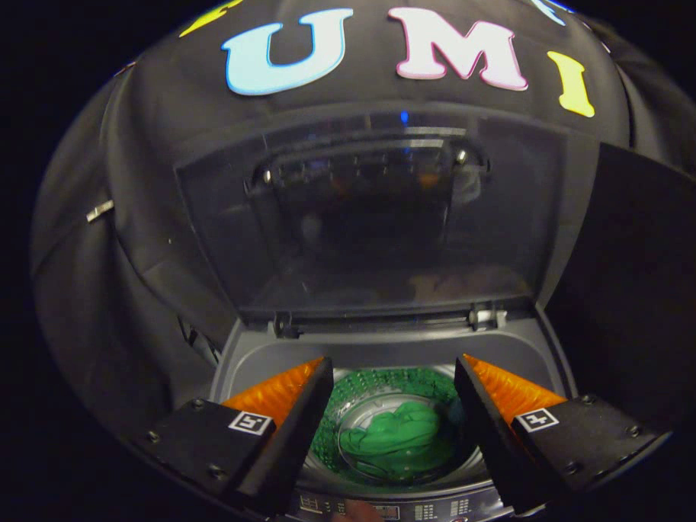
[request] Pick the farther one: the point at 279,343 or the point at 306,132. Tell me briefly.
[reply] The point at 306,132.
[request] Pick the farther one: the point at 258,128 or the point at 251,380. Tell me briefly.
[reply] The point at 258,128.
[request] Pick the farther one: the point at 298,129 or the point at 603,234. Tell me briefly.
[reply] The point at 298,129.
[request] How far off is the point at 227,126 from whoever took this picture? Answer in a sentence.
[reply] I'd say 438 millimetres.
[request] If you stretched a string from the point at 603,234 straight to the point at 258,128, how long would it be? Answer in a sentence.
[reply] They're about 619 millimetres apart.
